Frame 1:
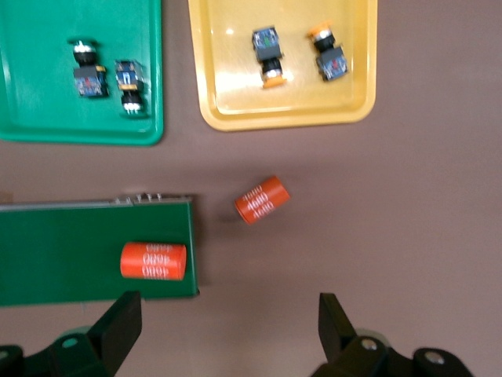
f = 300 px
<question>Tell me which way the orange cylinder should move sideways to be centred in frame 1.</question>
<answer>Right.</answer>
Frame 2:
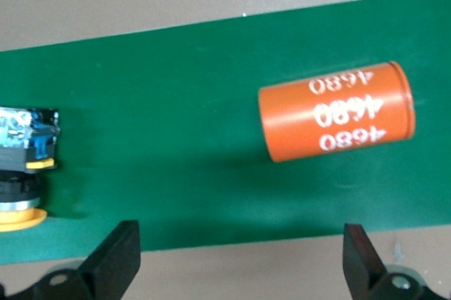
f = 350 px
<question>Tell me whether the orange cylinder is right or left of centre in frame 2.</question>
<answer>Right.</answer>
